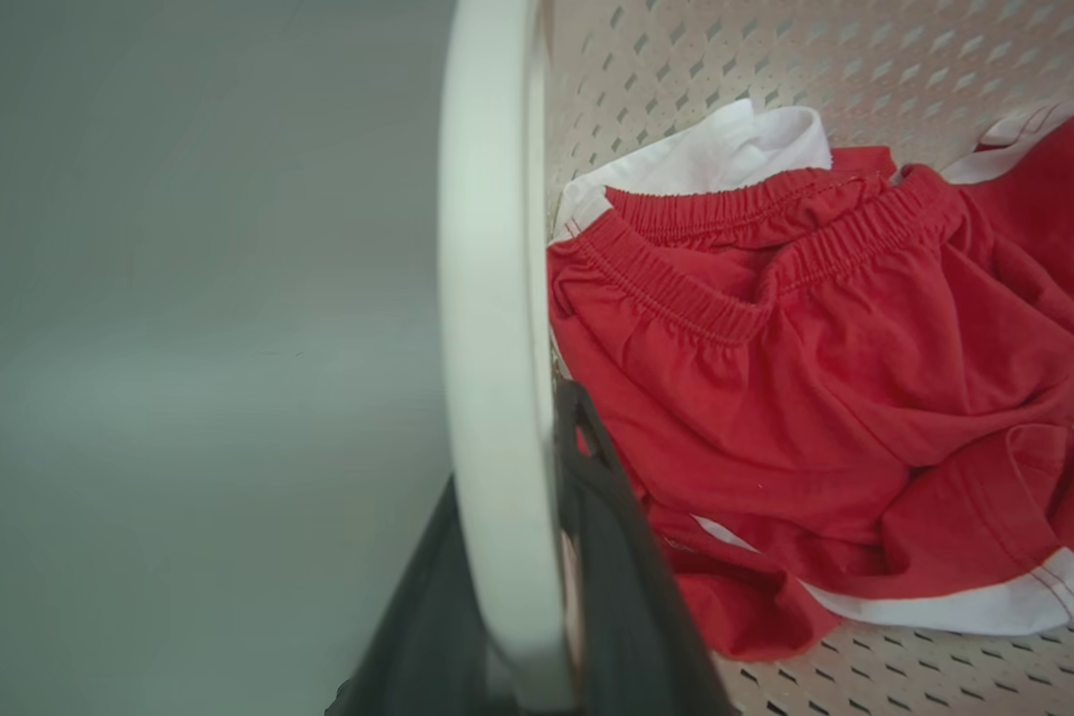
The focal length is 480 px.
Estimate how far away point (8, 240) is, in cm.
20.2
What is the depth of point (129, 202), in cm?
21.0
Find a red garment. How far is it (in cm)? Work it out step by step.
Position in the image: (827, 324)
Endpoints: (830, 171), (912, 624)
Apparent size = √((912 - 830)² + (624 - 171)²) = 460 px
Actual size ≈ 16.3 cm
Distance = focal length × actual size / apparent size = 480 × 16.3 / 460 = 17.0 cm
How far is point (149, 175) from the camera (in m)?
0.21
